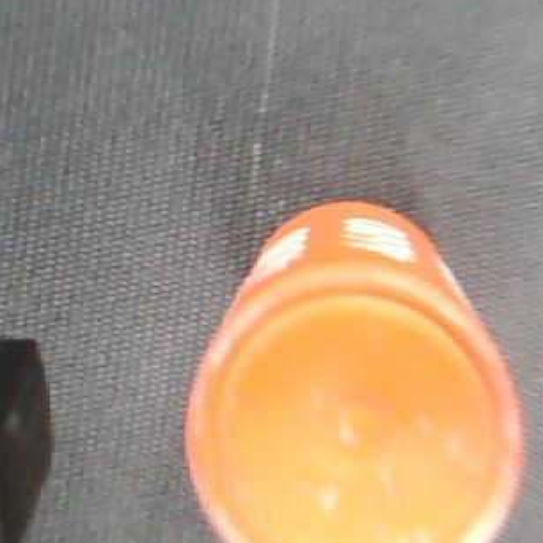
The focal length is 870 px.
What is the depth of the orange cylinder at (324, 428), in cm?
12.0
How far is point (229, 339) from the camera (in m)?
0.120
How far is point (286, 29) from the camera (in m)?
0.191
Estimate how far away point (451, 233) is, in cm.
19.0
